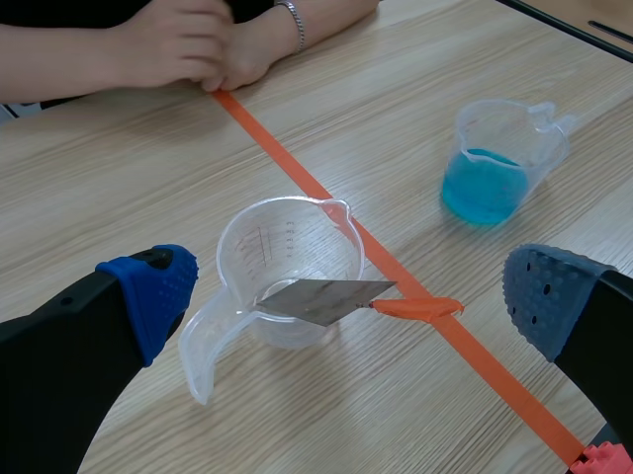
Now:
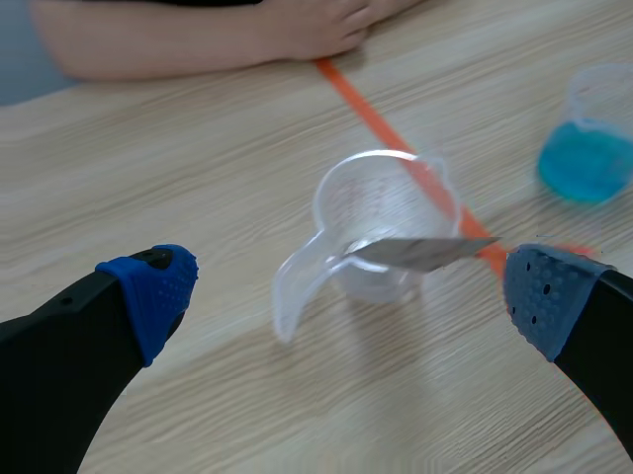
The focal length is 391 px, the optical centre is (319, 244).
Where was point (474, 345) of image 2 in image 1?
[396, 378]
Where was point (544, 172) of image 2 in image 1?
[446, 199]
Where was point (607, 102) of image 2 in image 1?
[492, 132]
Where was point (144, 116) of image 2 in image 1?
[36, 167]
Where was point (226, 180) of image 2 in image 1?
[132, 231]
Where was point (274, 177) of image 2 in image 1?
[184, 224]
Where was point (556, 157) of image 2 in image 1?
[454, 185]
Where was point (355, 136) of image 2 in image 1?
[266, 176]
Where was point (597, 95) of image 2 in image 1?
[483, 127]
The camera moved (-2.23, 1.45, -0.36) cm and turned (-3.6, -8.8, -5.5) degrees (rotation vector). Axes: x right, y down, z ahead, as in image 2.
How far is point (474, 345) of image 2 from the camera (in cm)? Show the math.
In image 1: (396, 378)
Lens distortion: small
With the camera's turn undone = (396, 378) rotated by (3.6, 8.8, 5.5) degrees = (446, 366)
Disparity in x = 446 − 474 = -28 px
Pixels from centre = 446 − 319 = 127 px
Depth = (focal length × move right − pixels from centre × move ahead) / disparity = (391 × (-2.23) − 127 × (-0.36)) / (-28) = (-871.93 − (-45.72)) / (-28) = -826.21 / (-28) = 29.5 cm
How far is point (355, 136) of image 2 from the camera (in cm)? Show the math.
In image 1: (266, 176)
Lens distortion: small
With the camera's turn undone = (266, 176) rotated by (3.6, 8.8, 5.5) degrees = (334, 149)
Disparity in x = 334 − 355 = -21 px
Pixels from centre = 334 − 319 = 15 px
Depth = (focal length × move right − pixels from centre × move ahead) / disparity = (391 × (-2.23) − 15 × (-0.36)) / (-21) = (-871.93 − (-5.4)) / (-21) = -866.53 / (-21) = 41.3 cm
